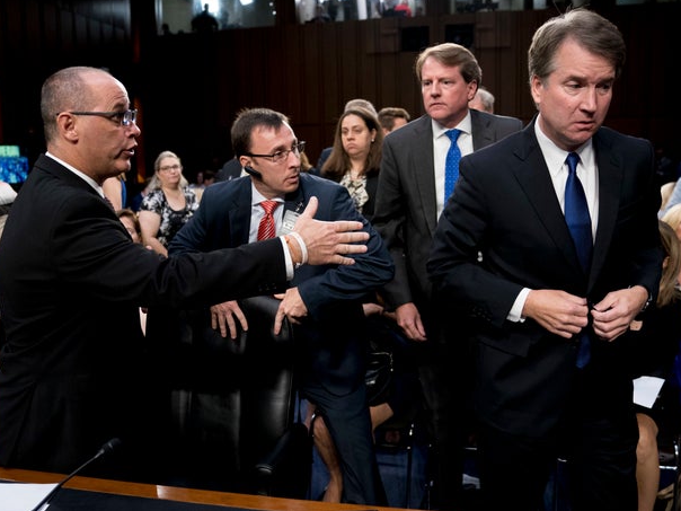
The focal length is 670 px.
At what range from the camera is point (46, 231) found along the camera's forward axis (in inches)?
62.6

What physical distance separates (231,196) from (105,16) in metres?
10.6

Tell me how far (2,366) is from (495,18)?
1049 centimetres

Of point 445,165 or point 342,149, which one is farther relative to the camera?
point 342,149

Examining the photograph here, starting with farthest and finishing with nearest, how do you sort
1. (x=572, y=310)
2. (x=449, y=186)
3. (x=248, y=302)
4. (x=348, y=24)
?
(x=348, y=24), (x=449, y=186), (x=248, y=302), (x=572, y=310)

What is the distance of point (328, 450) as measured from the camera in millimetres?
2672

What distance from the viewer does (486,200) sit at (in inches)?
64.4

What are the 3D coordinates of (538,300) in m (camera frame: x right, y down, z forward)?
(0.45, 0.10, 1.53)

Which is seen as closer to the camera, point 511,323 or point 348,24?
point 511,323

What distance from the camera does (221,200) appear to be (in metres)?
2.49

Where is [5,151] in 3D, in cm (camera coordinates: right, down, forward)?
(-445, -138, 904)

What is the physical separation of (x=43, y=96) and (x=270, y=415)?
3.45ft

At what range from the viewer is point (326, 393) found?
233cm

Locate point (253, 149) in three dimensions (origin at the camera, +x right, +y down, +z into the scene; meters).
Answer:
(-0.31, -0.38, 2.43)

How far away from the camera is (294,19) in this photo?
472 inches

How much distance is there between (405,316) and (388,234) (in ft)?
1.06

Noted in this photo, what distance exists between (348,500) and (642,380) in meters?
1.33

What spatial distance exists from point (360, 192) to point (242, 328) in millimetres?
2195

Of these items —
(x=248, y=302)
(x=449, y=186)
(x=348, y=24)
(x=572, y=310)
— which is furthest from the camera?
(x=348, y=24)

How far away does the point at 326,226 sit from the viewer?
1652 millimetres

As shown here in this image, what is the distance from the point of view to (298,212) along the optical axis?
7.87 ft

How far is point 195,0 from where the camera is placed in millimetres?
12788

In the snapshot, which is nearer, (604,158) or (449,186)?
(604,158)
